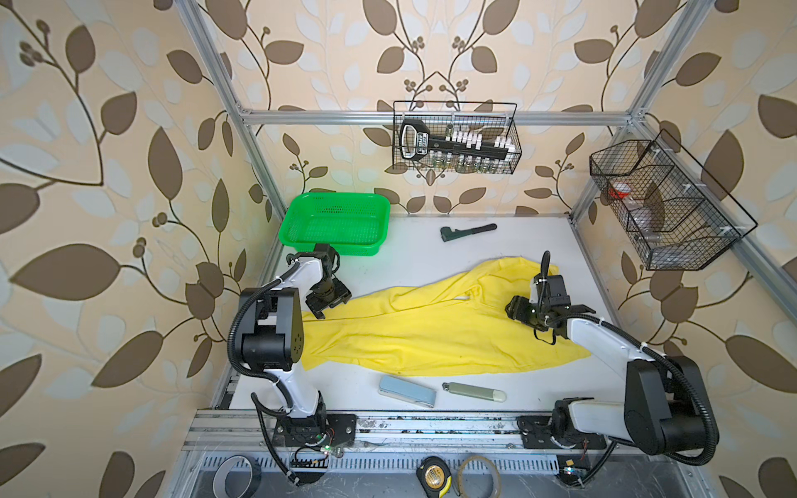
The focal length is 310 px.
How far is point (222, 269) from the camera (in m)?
0.880
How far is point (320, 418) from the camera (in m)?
0.671
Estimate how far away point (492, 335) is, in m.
0.911
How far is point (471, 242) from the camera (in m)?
1.162
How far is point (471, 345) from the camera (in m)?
0.886
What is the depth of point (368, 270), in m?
1.067
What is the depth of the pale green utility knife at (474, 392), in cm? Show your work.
Edge pixels: (442, 386), (506, 397)
Real size: about 16.9 cm
Size in the image = sqrt((506 - 442)^2 + (397 - 386)^2) = 65 px
Distance from the camera = focal length * real size / size in the image = 310 * 16.9 / 65 = 80.6 cm
